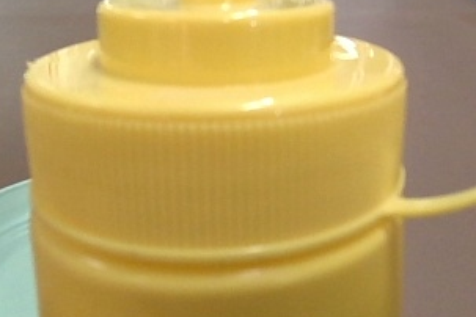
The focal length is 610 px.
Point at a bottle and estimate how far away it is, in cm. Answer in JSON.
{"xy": [216, 142], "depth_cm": 7.8}
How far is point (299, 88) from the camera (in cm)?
8.6
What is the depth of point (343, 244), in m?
0.09
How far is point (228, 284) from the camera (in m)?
0.08
